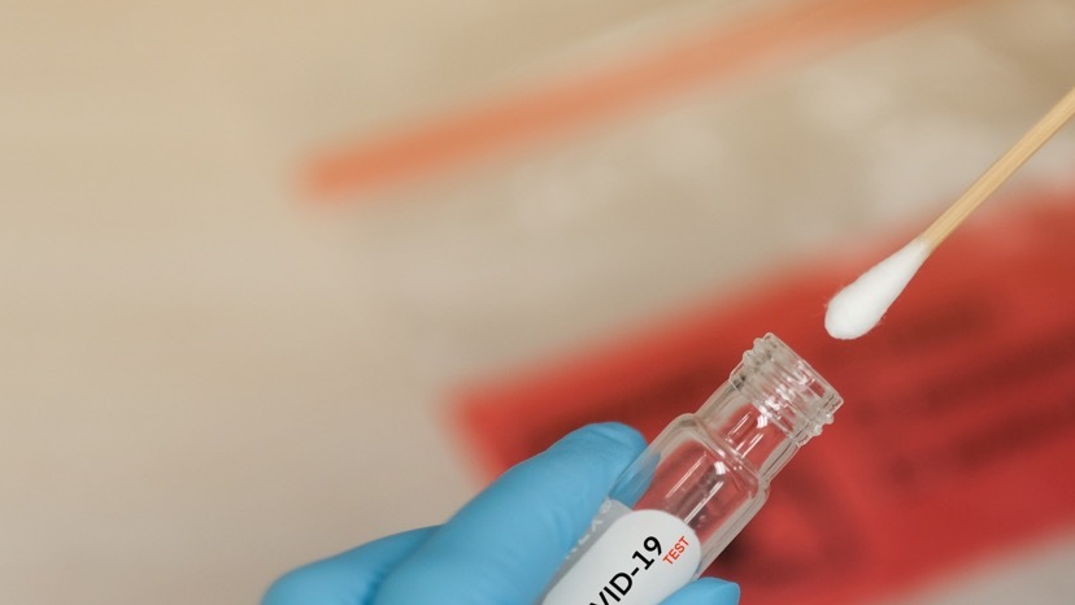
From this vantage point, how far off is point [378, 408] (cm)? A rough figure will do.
37 cm, roughly.
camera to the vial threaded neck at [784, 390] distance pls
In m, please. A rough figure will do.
Approximately 0.28 m.
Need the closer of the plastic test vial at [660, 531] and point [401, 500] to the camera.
I'd say the plastic test vial at [660, 531].
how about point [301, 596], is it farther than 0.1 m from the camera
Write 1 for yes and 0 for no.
1
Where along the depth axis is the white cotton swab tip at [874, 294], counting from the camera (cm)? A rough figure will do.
28 cm, roughly.
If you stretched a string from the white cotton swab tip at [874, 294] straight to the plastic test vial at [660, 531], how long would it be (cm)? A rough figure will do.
My estimate is 4 cm.
